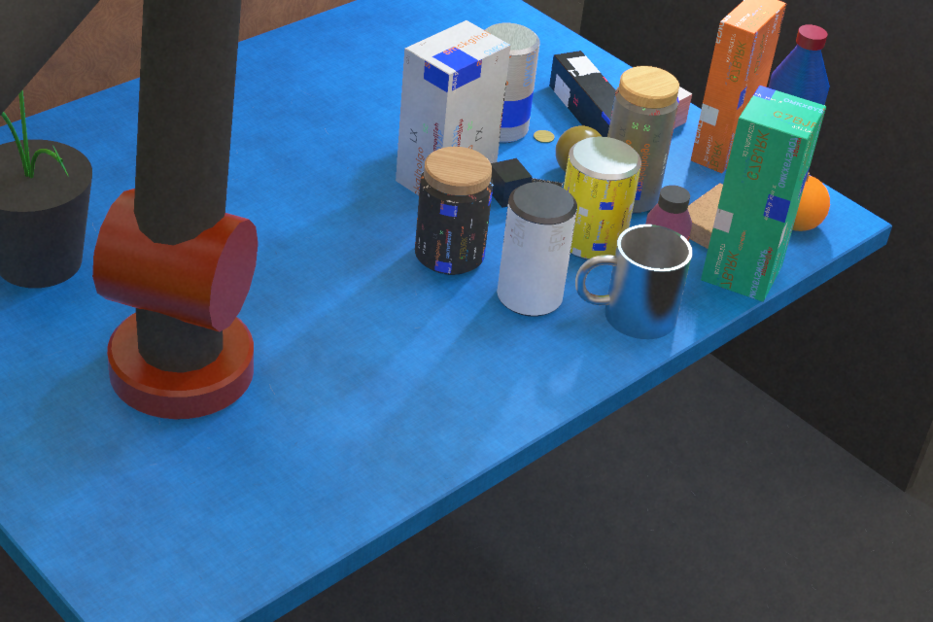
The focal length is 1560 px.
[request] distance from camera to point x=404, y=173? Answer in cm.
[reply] 168
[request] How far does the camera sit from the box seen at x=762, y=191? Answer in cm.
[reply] 152
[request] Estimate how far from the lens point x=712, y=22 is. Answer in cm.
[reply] 218
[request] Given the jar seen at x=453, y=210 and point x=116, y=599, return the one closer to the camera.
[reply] point x=116, y=599
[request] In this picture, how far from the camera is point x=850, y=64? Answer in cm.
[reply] 203
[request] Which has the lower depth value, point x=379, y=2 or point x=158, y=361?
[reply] point x=158, y=361
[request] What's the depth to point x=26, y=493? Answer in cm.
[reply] 131
